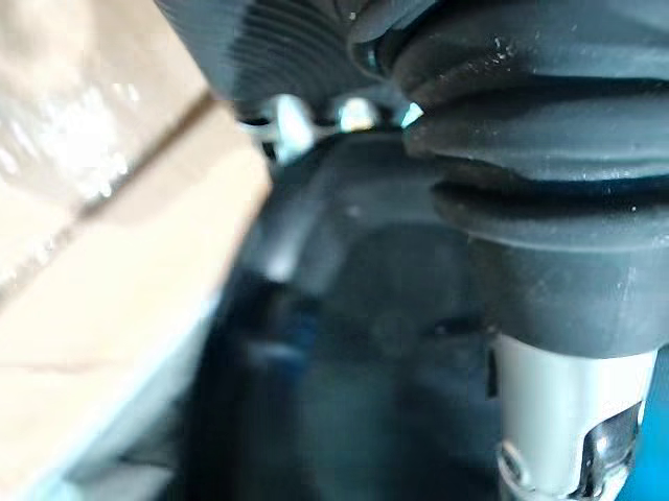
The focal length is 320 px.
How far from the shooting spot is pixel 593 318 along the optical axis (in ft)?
0.185

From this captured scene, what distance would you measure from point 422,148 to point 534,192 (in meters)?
0.025

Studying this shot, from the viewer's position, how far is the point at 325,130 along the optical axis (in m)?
0.126

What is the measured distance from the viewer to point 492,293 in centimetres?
6.7

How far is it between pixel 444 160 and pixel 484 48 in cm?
2.1

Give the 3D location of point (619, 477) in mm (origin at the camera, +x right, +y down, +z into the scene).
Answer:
(66, 53, 75)

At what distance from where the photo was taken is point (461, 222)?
0.210ft

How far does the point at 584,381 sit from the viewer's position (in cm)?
6.1

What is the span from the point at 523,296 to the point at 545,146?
2.8 cm

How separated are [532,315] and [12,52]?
202mm

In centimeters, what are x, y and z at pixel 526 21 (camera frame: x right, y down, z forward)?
(2.6, -3.4, 4.5)

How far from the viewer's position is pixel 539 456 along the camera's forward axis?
7.5 centimetres

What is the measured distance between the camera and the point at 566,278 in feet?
0.183

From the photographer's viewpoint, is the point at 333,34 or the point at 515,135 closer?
the point at 515,135

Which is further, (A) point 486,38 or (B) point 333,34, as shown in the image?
(B) point 333,34

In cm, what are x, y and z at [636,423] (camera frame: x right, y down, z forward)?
(6.4, 3.6, 7.0)

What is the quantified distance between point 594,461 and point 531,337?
38 mm

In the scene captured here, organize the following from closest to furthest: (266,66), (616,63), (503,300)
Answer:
(616,63)
(503,300)
(266,66)

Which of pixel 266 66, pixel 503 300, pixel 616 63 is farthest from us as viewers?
pixel 266 66

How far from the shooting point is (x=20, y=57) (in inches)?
4.94

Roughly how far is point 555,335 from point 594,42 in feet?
0.157

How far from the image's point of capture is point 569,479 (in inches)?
2.95
